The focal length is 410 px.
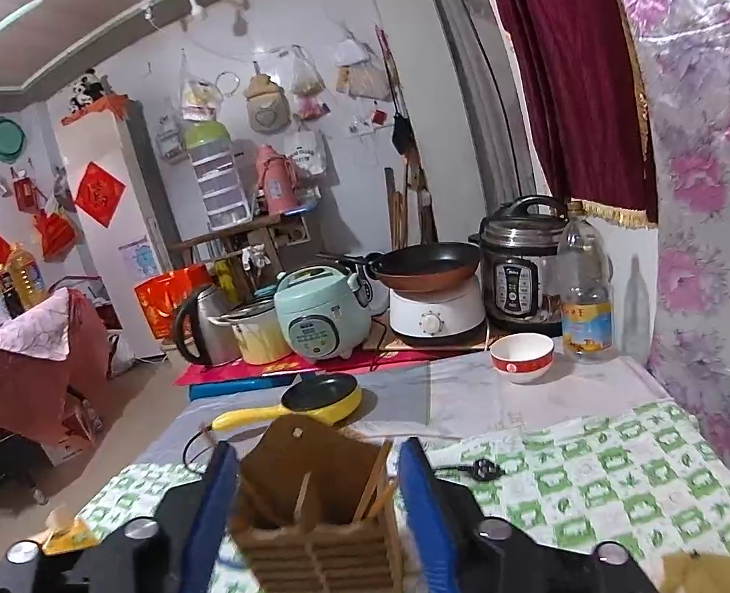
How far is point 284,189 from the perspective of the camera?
208.7 centimetres

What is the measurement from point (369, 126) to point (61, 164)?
223.0 cm

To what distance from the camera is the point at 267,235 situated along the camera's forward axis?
2113mm

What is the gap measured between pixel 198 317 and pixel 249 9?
2.11m

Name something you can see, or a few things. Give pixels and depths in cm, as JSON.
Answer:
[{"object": "green-and-white checked tablecloth", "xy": [618, 506], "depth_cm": 35.4}, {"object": "wooden utensil holder", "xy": [321, 535], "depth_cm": 29.9}]

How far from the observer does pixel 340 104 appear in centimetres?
223.8

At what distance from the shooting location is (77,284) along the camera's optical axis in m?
2.52

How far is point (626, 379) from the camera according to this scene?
0.61 m

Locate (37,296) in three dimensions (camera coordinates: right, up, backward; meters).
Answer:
(-1.501, 0.047, -1.469)

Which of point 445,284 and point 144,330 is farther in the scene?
point 144,330

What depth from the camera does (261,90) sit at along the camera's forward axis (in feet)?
7.20

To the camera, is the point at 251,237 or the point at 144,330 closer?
the point at 251,237

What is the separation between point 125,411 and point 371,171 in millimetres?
1980

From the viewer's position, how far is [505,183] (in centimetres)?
221.5

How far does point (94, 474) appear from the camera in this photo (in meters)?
1.39

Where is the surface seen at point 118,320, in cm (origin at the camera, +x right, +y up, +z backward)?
(-172.1, -13.4, -252.3)

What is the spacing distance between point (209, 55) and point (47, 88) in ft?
4.26

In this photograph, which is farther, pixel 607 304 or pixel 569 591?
pixel 607 304
